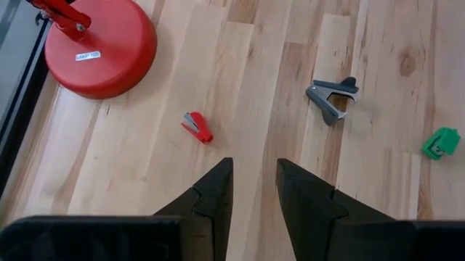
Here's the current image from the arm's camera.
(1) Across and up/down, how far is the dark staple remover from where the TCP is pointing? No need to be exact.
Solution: right by 10 centimetres, then up by 1 centimetre
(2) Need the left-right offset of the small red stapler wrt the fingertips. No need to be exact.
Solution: left by 5 centimetres
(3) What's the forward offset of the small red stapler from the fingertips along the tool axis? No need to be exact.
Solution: roughly 17 centimetres
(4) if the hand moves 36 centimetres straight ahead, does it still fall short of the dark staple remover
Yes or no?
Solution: no
